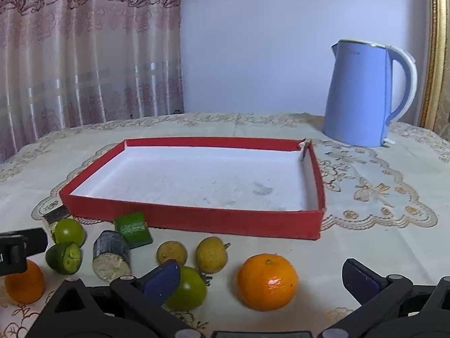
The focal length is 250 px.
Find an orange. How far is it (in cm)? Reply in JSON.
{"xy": [267, 282], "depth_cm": 15.7}
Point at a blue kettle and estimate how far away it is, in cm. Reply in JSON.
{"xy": [365, 94], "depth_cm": 43.9}
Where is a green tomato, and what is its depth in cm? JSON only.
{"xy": [189, 289], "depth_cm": 15.2}
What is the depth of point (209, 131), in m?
0.513
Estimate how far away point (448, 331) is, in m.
0.047
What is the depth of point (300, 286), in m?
0.190
